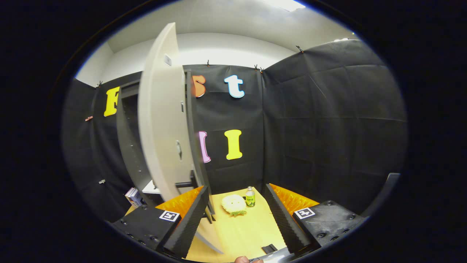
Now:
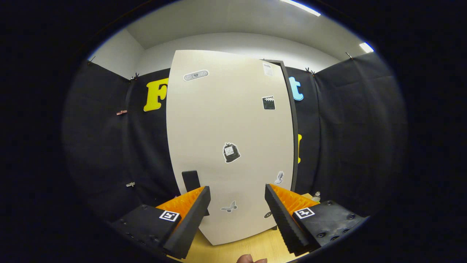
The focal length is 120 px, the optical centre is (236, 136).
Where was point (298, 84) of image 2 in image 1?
[240, 81]
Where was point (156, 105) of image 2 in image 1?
[113, 110]
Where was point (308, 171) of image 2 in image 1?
[253, 165]
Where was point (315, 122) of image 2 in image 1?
[256, 117]
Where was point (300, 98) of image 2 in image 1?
[241, 95]
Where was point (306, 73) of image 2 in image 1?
[253, 70]
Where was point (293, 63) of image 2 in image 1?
[242, 60]
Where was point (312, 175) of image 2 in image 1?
[261, 170]
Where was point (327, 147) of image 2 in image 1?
[270, 142]
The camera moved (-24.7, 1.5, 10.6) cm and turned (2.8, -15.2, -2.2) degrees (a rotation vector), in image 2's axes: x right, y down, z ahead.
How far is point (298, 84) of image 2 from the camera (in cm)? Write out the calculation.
In image 1: (240, 81)
Lens distortion: too large to triangulate
Depth by eye ≈ 91.5 cm
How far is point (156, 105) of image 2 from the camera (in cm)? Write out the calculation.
In image 1: (113, 110)
Lens distortion: too large to triangulate
Depth by eye ≈ 74.6 cm
